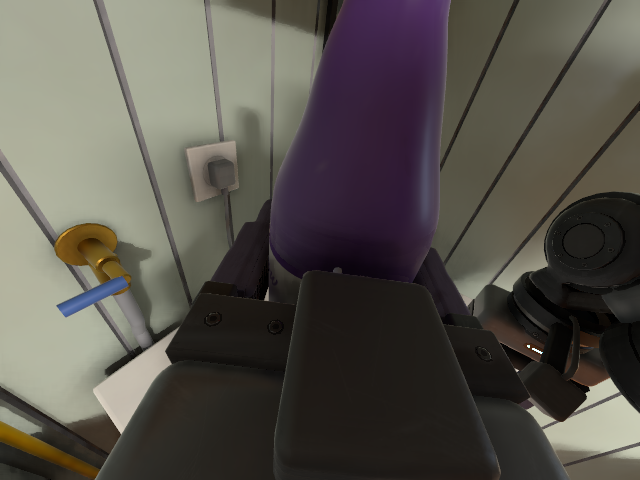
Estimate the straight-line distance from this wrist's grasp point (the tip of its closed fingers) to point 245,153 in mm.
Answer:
331

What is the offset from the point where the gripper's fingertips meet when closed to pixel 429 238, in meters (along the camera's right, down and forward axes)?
(0.026, 0.009, -0.078)

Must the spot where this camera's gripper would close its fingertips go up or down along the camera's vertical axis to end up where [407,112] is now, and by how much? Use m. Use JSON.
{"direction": "up", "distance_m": 0.026}

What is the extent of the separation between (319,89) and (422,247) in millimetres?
60

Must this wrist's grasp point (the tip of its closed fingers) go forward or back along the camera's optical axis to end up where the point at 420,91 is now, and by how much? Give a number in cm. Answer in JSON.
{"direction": "back", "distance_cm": 9.3}

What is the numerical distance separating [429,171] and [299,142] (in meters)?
0.042

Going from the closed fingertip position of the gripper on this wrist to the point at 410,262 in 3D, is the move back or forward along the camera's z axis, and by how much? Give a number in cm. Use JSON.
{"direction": "back", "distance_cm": 7.8}

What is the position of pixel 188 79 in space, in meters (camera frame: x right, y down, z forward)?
(-0.166, -0.202, 0.295)

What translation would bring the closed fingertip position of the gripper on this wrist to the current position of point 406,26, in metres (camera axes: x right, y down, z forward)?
(0.011, -0.047, -0.096)

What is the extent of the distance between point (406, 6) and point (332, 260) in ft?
0.233

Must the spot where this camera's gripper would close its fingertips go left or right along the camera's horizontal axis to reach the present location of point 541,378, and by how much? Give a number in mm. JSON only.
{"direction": "right", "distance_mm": 128}

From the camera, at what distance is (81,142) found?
24.0 cm

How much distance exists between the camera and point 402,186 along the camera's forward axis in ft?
0.226

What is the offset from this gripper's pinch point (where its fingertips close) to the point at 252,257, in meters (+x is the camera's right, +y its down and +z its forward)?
(-0.041, 0.017, -0.055)

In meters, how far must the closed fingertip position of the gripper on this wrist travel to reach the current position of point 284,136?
0.391

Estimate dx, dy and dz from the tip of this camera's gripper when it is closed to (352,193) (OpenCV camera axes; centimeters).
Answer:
(-0.2, -0.5, -8.9)

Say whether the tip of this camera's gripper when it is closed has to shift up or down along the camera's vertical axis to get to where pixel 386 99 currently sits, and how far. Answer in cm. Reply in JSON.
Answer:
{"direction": "up", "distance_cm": 2.9}

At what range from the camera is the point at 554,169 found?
43.7 cm

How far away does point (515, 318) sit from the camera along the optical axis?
8.21 inches

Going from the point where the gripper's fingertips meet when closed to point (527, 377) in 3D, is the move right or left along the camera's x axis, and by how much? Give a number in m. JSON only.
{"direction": "right", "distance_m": 0.124}
